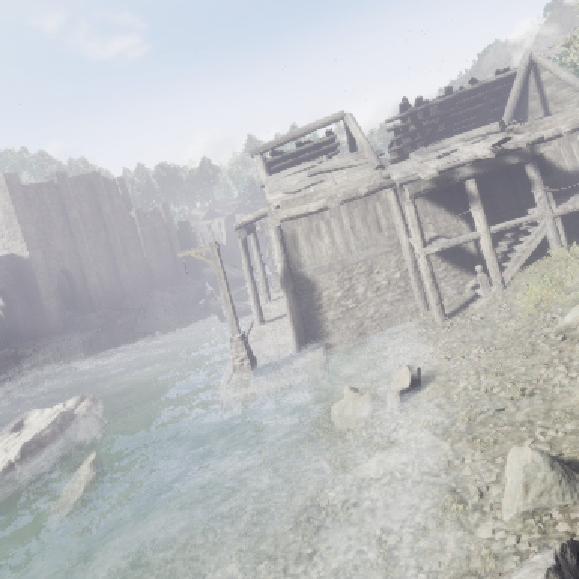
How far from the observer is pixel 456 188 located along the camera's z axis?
1843 cm

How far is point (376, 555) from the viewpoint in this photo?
7.80 meters

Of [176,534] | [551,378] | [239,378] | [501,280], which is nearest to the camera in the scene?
[551,378]

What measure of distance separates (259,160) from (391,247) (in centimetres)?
797

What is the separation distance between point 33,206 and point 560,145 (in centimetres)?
3712

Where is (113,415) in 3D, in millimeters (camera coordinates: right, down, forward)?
(-7150, 4994, 20797)

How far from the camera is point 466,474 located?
859 centimetres

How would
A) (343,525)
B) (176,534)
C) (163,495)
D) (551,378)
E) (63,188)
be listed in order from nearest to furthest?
(343,525), (551,378), (176,534), (163,495), (63,188)

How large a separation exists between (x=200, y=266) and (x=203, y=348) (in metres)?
33.9

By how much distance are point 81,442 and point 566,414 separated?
14.4 meters

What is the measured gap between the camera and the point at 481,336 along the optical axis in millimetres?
14577

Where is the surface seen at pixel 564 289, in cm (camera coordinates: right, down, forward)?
(766, -7, 1315)

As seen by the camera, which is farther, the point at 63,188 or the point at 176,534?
the point at 63,188

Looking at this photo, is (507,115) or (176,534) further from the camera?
(507,115)

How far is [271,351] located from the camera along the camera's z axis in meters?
20.5

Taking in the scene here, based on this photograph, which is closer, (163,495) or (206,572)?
(206,572)

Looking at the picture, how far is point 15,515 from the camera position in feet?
47.2

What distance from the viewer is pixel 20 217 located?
121 ft

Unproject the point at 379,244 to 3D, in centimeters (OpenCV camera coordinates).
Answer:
(367, -192, 1918)

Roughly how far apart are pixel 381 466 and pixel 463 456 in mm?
1659

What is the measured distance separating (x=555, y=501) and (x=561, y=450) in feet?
4.39

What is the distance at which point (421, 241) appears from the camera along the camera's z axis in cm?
1682

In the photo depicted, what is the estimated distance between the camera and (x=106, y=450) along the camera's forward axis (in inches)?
681
